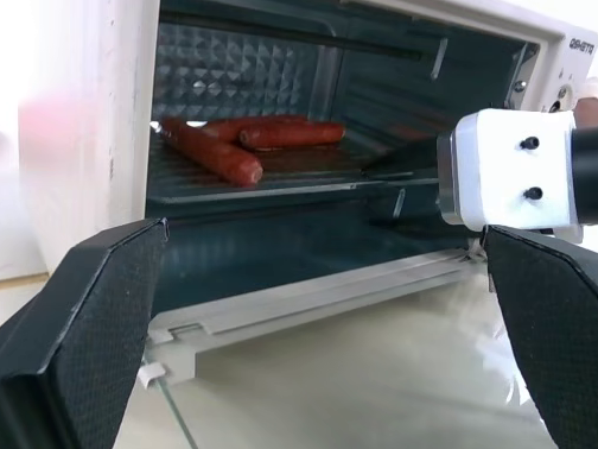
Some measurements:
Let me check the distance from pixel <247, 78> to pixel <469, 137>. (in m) 0.284
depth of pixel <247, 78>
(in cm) 44.4
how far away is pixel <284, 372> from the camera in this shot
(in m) 0.248
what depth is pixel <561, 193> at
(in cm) 19.6
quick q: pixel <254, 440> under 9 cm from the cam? No
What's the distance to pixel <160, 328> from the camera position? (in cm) 19.8
